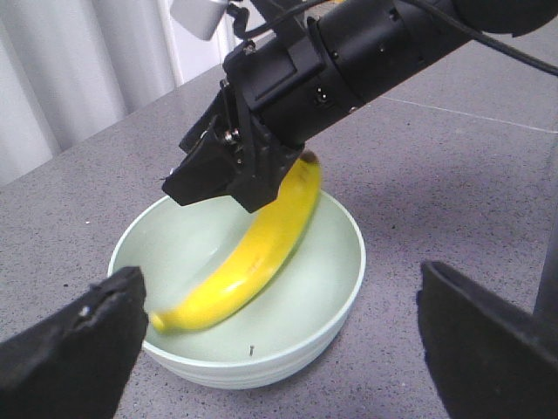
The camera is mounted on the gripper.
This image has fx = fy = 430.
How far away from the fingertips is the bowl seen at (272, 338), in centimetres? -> 26.2 centimetres
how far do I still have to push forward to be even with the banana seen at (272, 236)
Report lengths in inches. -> 9.1 inches
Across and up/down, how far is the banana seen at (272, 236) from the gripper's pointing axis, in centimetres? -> left: 0.2 centimetres, down: 9.1 centimetres
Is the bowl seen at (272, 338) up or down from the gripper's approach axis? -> down
